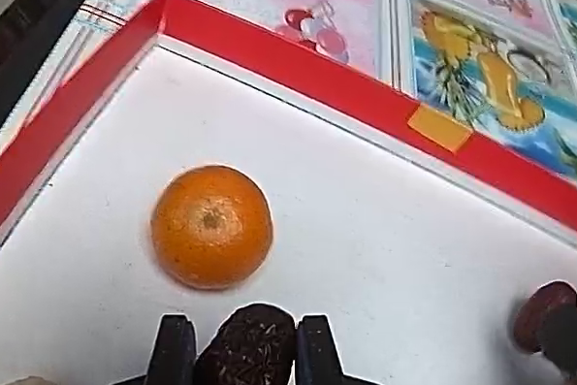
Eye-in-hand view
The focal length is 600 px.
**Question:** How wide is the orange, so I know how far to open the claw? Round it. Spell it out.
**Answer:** Three centimetres.

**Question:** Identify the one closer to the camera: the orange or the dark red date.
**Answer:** The dark red date.

